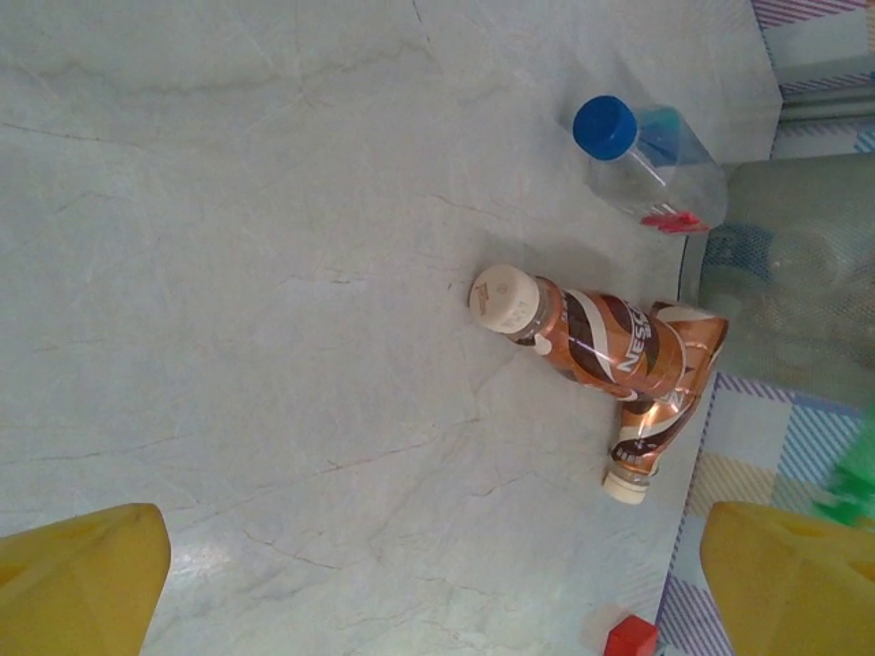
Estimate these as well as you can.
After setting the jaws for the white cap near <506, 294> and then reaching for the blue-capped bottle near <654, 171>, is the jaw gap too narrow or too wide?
too narrow

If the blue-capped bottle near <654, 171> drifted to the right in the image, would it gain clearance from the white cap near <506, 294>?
yes

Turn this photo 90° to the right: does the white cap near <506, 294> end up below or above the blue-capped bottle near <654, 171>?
above

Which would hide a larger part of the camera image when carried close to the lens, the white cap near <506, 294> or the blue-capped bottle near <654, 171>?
the blue-capped bottle

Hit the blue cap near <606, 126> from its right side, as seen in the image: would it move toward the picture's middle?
yes

